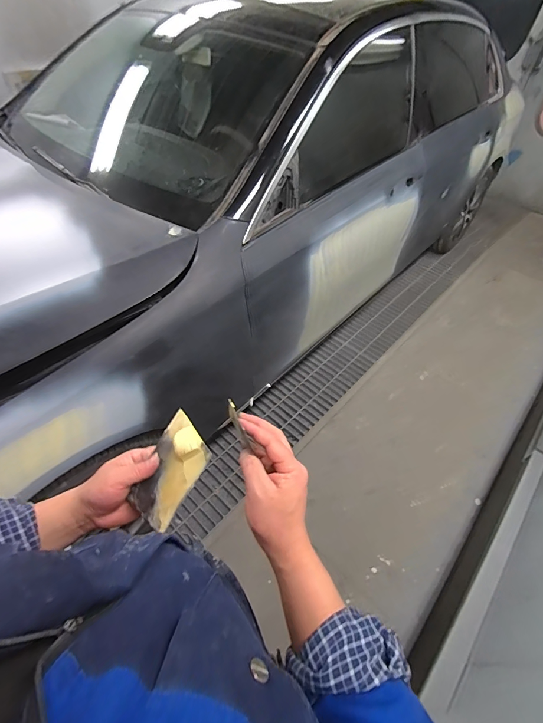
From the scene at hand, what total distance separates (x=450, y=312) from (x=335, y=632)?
86.77 inches

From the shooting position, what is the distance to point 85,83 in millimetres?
1570

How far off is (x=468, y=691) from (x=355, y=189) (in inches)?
55.91

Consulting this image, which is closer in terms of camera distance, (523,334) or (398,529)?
(398,529)

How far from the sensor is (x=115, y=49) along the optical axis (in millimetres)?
1517

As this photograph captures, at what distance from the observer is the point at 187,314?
926 millimetres

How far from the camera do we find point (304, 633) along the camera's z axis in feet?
0.992

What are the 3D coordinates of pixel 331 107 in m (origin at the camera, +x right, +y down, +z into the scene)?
(0.202, -0.855, 1.146)

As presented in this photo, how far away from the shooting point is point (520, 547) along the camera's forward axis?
87.3cm

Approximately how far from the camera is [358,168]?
129.4cm

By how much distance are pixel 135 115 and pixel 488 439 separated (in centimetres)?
228.3

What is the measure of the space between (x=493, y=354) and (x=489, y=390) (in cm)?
27.6

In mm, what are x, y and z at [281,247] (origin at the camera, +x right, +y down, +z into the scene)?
(33, -363, 1088)

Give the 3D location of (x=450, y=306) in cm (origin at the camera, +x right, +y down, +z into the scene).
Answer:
(114.3, -35.2, 217.4)

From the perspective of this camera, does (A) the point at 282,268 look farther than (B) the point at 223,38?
No

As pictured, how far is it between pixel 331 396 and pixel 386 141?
1150 mm

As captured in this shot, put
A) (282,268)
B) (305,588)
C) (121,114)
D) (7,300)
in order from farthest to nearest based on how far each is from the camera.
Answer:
(121,114) → (282,268) → (7,300) → (305,588)

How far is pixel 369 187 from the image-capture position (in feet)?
4.219

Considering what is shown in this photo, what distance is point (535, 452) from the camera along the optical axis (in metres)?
1.117

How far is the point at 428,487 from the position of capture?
4.675ft

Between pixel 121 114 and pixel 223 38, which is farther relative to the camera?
pixel 121 114

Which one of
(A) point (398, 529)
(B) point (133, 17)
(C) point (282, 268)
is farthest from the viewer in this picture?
(B) point (133, 17)

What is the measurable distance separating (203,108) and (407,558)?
93.79 inches
